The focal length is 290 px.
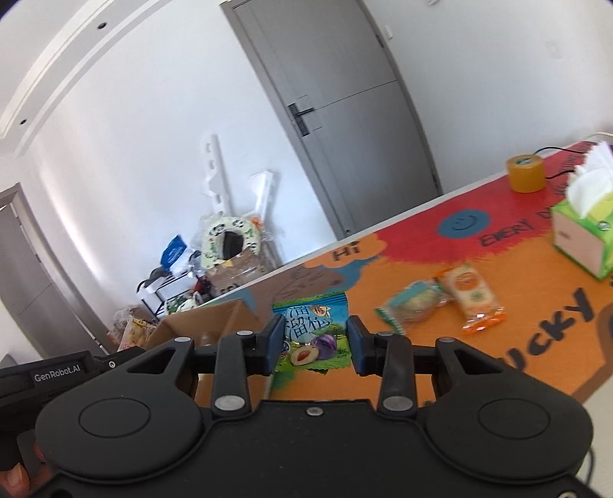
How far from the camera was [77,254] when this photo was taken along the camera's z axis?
199.4 cm

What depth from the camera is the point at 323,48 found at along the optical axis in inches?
58.25

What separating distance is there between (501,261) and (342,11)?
189.3cm

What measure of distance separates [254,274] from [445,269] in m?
1.52

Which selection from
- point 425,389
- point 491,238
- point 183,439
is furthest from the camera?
point 491,238

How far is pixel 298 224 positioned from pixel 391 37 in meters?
1.40

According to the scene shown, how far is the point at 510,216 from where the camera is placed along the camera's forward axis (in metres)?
0.37

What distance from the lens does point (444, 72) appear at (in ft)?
3.49

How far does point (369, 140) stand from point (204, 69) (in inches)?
47.32

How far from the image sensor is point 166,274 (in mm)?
1968

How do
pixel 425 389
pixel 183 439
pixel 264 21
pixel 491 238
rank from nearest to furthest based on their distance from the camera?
pixel 183 439, pixel 425 389, pixel 491 238, pixel 264 21

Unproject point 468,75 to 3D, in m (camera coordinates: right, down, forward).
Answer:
(0.638, -0.734, 0.893)

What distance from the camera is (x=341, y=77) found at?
5.152 ft

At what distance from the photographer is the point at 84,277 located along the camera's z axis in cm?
206.1

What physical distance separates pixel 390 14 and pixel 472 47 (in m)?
0.71

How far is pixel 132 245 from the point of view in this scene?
1978mm

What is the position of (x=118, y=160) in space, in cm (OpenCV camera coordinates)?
(-145.4, -68.5, 168.8)

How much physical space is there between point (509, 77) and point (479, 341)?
3.104ft

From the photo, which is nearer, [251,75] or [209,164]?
[251,75]

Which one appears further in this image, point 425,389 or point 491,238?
point 491,238

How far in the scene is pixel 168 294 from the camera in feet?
6.67

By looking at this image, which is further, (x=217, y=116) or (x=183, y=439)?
(x=217, y=116)

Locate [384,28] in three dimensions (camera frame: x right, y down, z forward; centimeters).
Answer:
(42.9, -139.1, 133.3)
